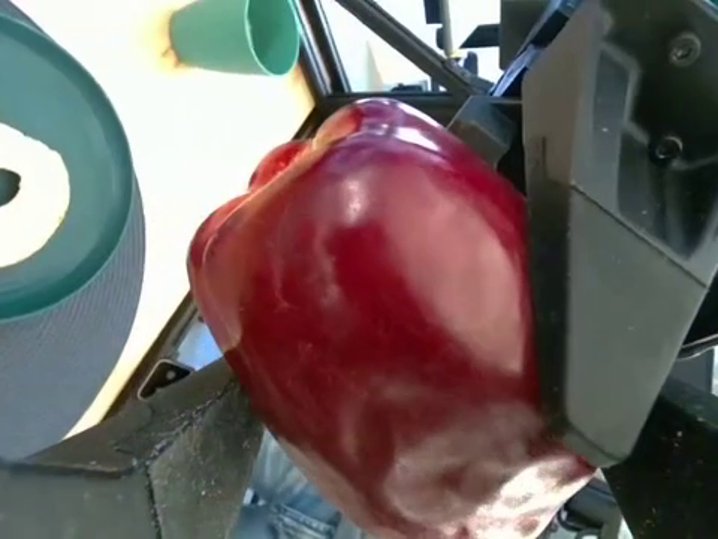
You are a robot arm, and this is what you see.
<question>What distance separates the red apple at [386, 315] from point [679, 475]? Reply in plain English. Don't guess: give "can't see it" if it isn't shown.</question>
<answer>Close to 50 mm.</answer>
